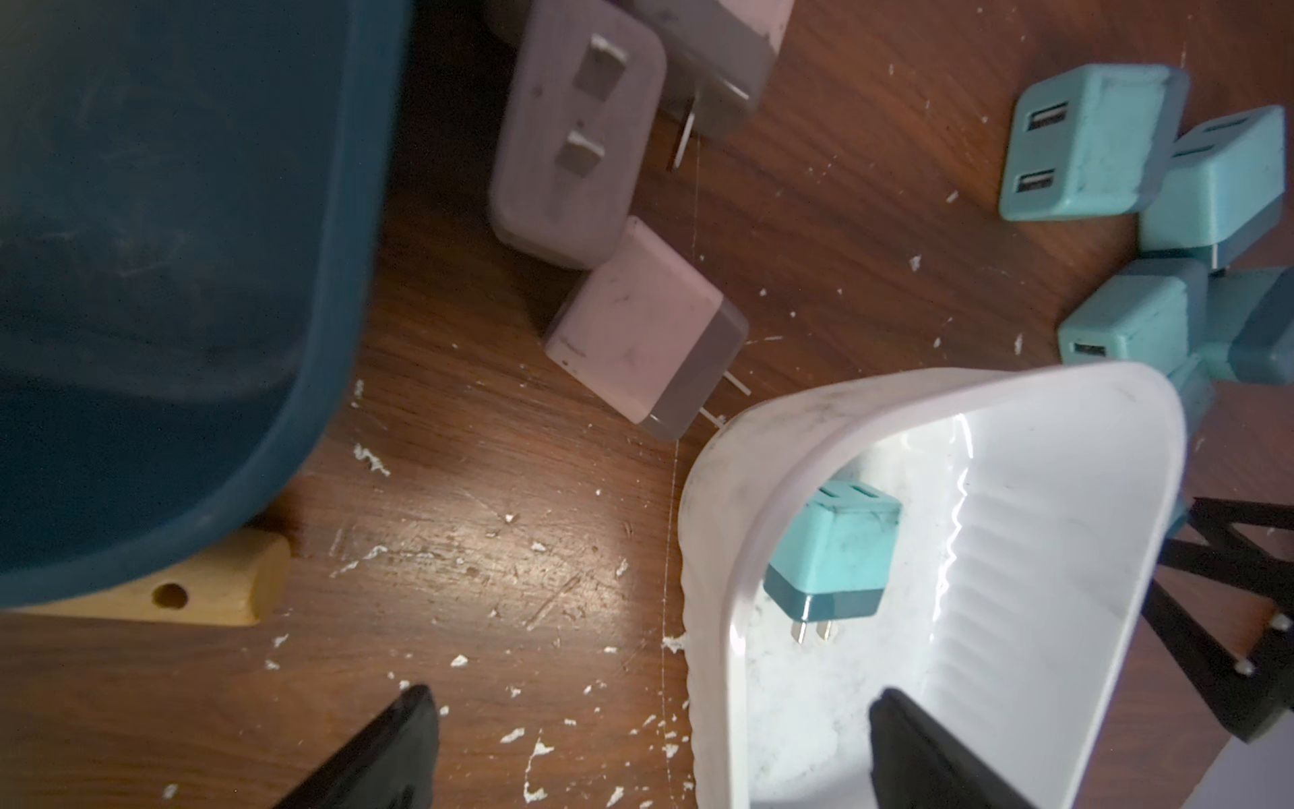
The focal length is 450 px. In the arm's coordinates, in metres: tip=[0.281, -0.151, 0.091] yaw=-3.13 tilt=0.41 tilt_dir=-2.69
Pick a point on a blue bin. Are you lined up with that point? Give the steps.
Blue bin: pixel (195, 125)
Going straight down, the gripper lands at: (574, 519)
Offset right in the picture ≈ -0.079 m
Offset up in the picture ≈ 0.106 m
Picture right, in the arm's axes = (cos(yaw), sin(yaw)) = (cos(-3.13), sin(-3.13)) = (-1.000, -0.012)
Picture up, in the arm's axes = (-sin(yaw), cos(yaw)) = (0.012, -1.000)
Move = offset right × picture right + offset up × picture up = -0.079 × (-1.000, -0.012) + 0.106 × (0.012, -1.000) = (0.080, -0.105) m
Goal = tip + move = (0.281, -0.151) + (0.080, -0.105) = (0.361, -0.256) m
Distance to move = √(0.080² + (-0.105)²) = 0.132 m
Lined up (within 0.02 m)? 0.132 ≥ 0.02, so no
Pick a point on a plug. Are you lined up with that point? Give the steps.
Plug: pixel (1094, 125)
Going straight down, the gripper lands at: (574, 519)
Offset right in the picture ≈ 0.166 m
Offset up in the picture ≈ 0.117 m
Picture right, in the arm's axes = (cos(yaw), sin(yaw)) = (cos(-3.13), sin(-3.13)) = (-1.000, -0.012)
Picture up, in the arm's axes = (-sin(yaw), cos(yaw)) = (0.012, -1.000)
Move = offset right × picture right + offset up × picture up = 0.166 × (-1.000, -0.012) + 0.117 × (0.012, -1.000) = (-0.165, -0.119) m
Goal = tip + move = (0.281, -0.151) + (-0.165, -0.119) = (0.116, -0.270) m
Distance to move = √((-0.165)² + (-0.119)²) = 0.203 m
Lined up (within 0.02 m)? 0.203 ≥ 0.02, so no
